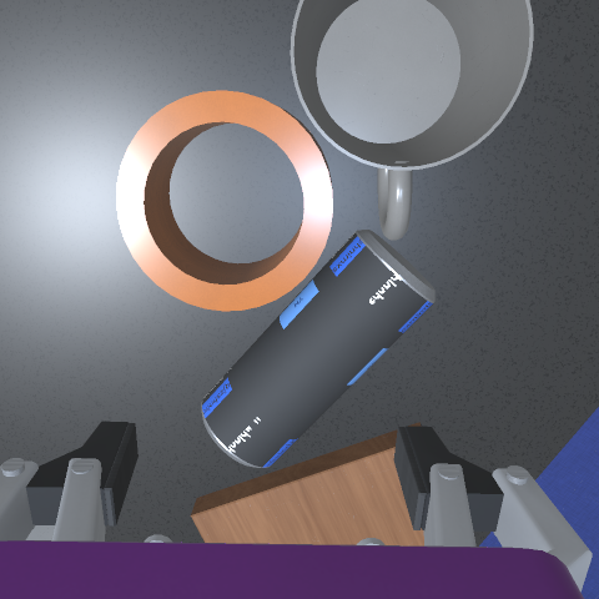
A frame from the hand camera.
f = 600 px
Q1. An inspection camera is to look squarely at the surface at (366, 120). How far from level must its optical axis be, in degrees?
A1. 90°.

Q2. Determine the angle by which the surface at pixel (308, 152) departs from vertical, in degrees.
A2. 90°.

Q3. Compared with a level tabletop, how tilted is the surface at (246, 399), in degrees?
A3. 30°.

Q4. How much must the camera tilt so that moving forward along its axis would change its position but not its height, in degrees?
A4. 74°.

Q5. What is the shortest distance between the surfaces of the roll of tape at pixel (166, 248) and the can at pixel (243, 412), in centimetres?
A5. 0.6 cm.

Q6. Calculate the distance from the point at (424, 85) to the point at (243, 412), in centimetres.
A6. 18.7 cm.

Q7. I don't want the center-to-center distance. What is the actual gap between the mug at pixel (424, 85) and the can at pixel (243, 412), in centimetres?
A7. 0.6 cm.

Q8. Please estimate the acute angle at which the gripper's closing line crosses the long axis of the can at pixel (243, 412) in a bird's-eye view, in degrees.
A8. 51°.

